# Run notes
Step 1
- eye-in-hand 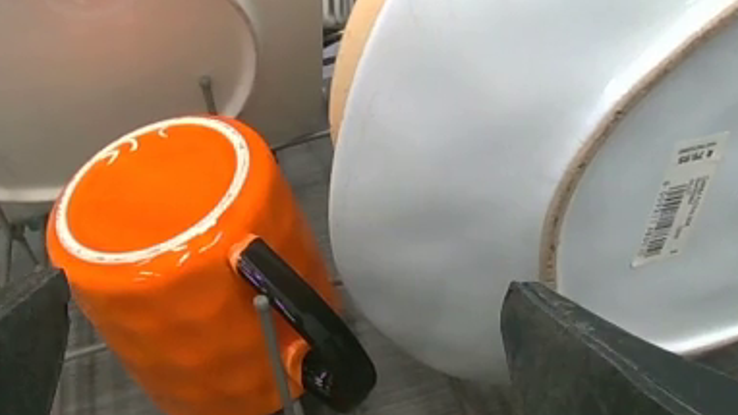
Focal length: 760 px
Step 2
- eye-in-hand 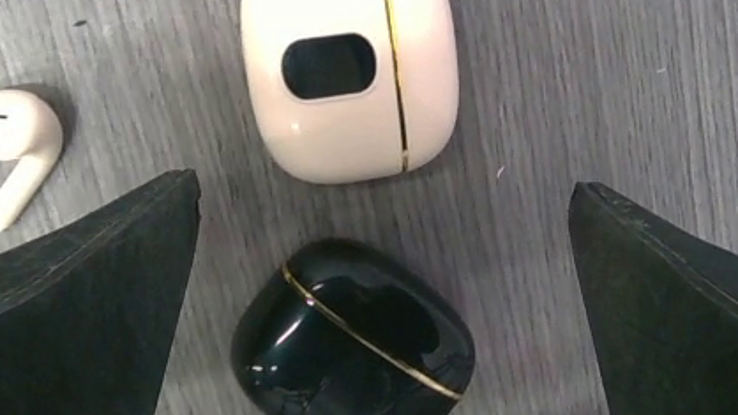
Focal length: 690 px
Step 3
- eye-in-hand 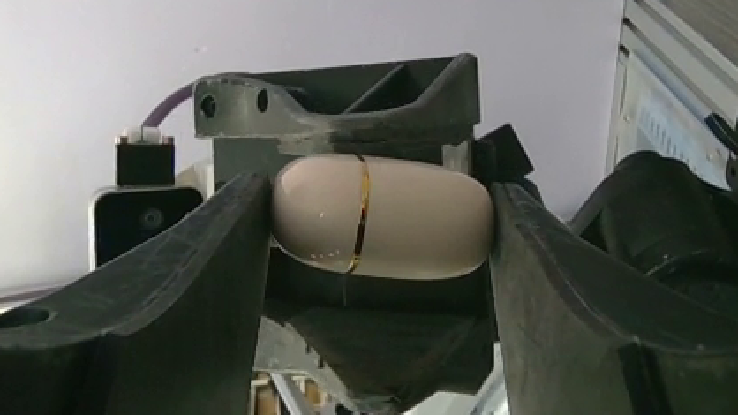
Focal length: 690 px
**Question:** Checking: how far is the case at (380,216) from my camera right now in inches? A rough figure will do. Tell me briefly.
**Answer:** Estimated at 5 in.

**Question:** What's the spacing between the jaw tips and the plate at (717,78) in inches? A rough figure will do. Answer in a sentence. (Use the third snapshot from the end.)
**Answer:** It's 4 in.

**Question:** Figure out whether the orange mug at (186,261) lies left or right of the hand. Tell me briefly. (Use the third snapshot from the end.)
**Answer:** The orange mug at (186,261)? left.

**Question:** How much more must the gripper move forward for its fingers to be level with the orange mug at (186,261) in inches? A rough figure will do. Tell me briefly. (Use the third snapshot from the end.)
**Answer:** 2 in more.

